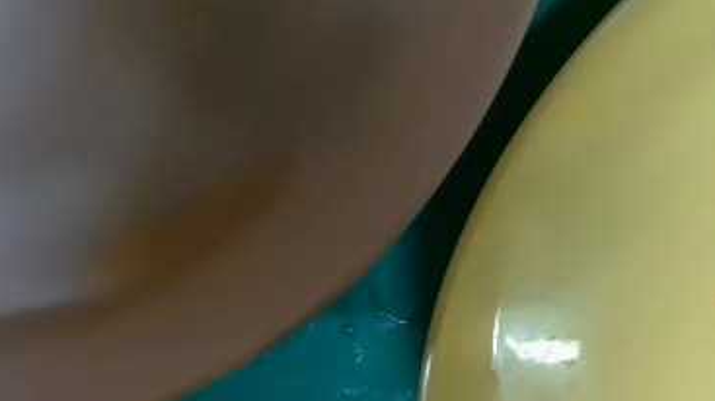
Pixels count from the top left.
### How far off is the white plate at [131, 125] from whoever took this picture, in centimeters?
10.4

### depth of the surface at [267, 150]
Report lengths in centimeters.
10.3

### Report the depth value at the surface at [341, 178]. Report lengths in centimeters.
9.6

